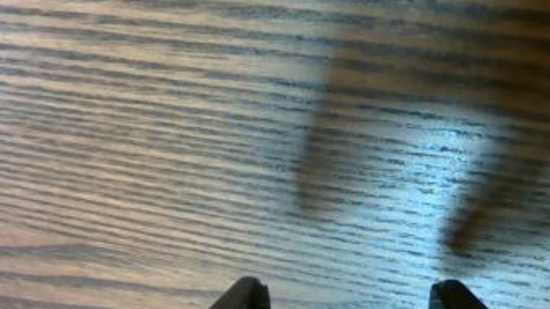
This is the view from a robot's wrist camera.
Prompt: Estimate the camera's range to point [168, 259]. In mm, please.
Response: It's about 132 mm away.

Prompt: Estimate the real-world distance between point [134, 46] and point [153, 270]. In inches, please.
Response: Roughly 2.5 in in a straight line.

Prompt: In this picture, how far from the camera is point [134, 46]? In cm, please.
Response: I'd say 9.7 cm.

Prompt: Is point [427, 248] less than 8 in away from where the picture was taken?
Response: Yes.

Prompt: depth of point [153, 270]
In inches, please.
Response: The camera is 5.4 in from point [153, 270].

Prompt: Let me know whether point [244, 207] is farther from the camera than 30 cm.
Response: No.

